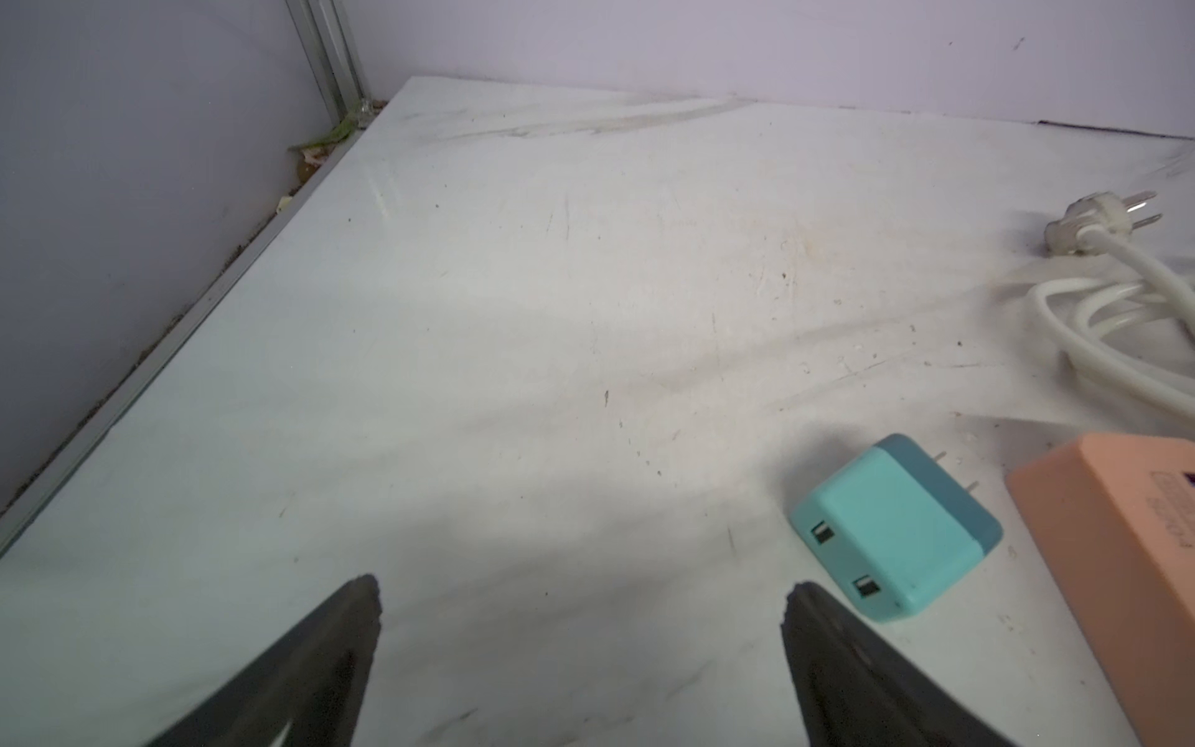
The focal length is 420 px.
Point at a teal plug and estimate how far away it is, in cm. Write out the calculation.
Pixel: (894, 527)
Edges: (833, 578), (953, 479)
Apparent span = √((953 - 833)² + (578 - 479)²) = 156 px
Physical span ≈ 5.0 cm
Depth = focal length · physical span / apparent span = 420 · 5.0 / 156 = 13.5 cm
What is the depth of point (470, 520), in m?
0.156
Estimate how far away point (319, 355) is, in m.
0.199
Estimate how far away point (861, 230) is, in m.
0.264
